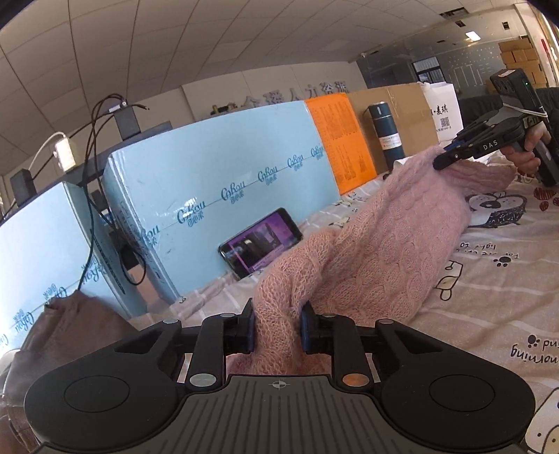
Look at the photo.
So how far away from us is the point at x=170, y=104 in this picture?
Its depth is about 358.5 centimetres.
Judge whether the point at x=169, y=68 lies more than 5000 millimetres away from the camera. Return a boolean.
false
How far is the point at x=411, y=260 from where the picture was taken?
Somewhere near 20.4 centimetres.
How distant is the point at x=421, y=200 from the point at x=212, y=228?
About 31.0 centimetres.
